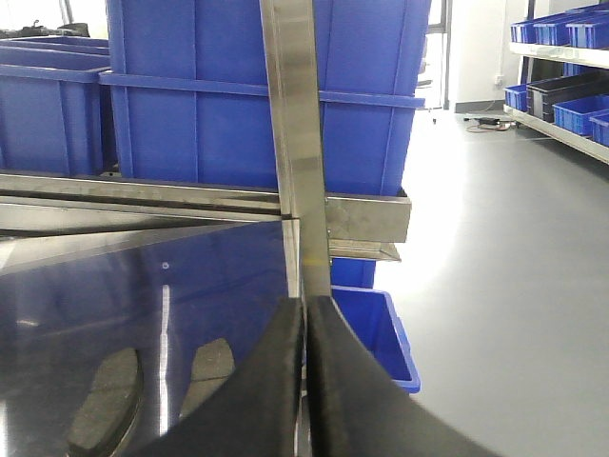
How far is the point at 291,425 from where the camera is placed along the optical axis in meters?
0.068

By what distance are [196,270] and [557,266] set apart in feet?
8.123

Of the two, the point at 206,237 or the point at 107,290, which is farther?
the point at 206,237

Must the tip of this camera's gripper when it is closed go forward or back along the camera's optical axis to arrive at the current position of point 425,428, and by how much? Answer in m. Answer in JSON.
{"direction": "back", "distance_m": 0.055}

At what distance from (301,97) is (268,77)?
48 millimetres

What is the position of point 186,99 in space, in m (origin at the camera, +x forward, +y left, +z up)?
(0.709, 0.179, 0.169)

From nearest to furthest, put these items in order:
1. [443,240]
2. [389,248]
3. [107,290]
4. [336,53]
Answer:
[107,290] → [336,53] → [389,248] → [443,240]

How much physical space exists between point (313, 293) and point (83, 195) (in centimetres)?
38.2

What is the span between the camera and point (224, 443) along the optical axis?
0.196 ft

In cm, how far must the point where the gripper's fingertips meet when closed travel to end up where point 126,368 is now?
29.4

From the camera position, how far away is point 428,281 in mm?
2448

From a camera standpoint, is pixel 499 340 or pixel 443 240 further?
pixel 443 240

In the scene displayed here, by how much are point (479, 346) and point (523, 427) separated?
1.390 feet

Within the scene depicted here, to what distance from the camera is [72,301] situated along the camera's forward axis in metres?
0.494

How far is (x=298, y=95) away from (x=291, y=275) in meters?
0.240

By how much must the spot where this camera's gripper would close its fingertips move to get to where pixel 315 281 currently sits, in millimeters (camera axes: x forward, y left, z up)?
(588, -15, -75)

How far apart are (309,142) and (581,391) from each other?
1645 mm

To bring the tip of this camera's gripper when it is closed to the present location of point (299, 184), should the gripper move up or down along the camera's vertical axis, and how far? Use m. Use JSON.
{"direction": "up", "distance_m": 0.069}

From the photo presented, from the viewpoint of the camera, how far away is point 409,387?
3.391 ft

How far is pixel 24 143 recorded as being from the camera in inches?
28.50

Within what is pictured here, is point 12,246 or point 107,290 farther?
point 12,246

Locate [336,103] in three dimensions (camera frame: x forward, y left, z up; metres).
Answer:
(0.725, -0.048, 0.168)

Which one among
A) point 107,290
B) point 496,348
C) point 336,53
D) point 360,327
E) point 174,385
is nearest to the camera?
point 174,385

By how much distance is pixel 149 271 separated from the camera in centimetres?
55.2

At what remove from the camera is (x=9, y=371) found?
0.386 meters

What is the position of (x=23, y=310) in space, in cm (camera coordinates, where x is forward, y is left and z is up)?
(48.1, 28.7, -10.1)

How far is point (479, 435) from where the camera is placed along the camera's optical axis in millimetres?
1555
